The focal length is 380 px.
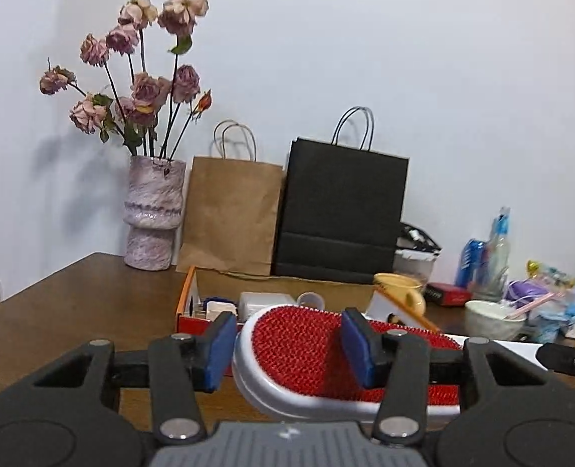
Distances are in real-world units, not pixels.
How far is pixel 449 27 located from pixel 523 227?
1.966 ft

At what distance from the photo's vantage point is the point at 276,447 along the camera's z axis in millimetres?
56

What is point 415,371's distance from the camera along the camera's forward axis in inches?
3.22

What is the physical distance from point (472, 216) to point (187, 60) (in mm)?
828

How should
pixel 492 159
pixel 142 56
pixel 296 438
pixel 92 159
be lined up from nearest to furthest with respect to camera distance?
pixel 296 438
pixel 142 56
pixel 92 159
pixel 492 159

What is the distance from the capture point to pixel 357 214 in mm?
777

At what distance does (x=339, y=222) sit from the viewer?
777 millimetres

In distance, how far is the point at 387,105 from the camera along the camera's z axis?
2.808 feet

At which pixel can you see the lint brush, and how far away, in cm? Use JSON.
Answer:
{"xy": [318, 359], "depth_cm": 14.3}

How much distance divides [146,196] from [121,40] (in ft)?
1.038

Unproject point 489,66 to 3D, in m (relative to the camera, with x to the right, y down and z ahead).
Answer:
(0.560, -0.462, 0.854)

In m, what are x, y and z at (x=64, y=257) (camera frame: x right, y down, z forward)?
(-0.583, 0.066, 0.853)

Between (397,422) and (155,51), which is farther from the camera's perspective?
(155,51)

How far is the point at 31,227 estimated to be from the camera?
833mm

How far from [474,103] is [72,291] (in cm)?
101.8

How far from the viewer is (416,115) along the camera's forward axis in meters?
0.864

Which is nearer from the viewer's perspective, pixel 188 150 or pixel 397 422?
pixel 397 422

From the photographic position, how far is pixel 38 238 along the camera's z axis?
2.753 ft
